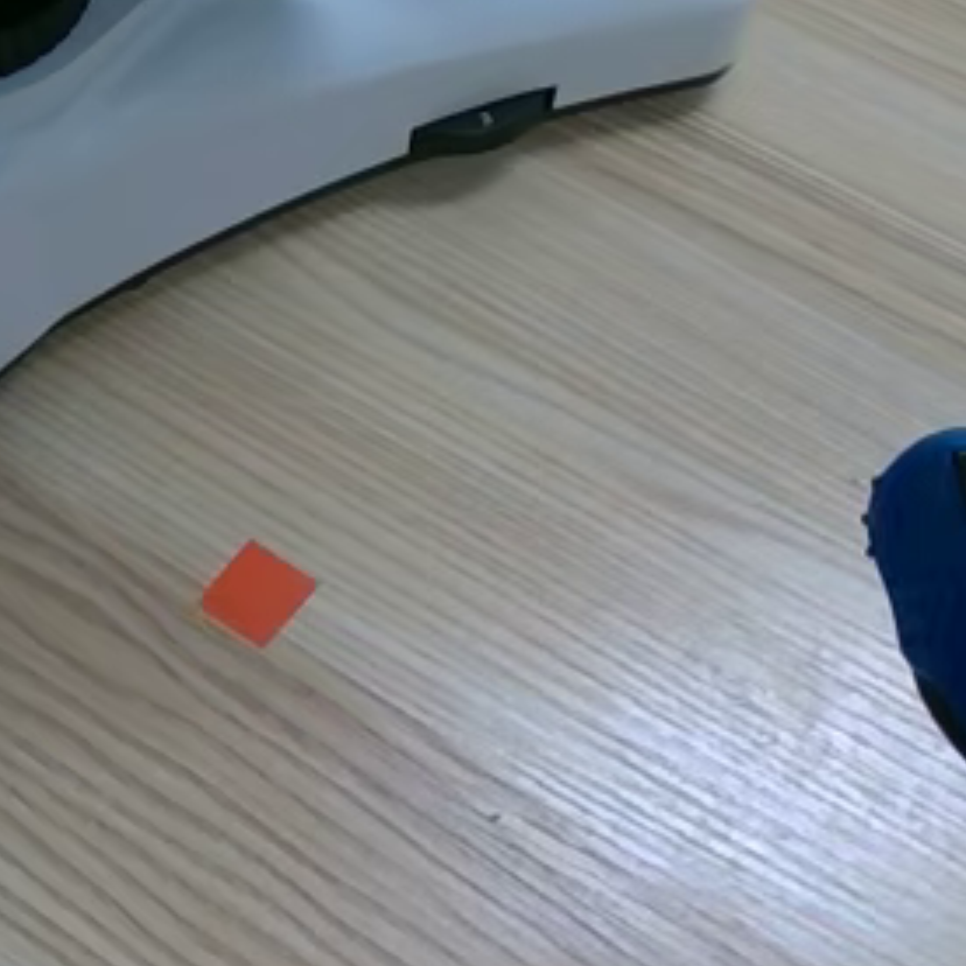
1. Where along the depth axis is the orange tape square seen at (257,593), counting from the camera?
Depth: 0.304 m.
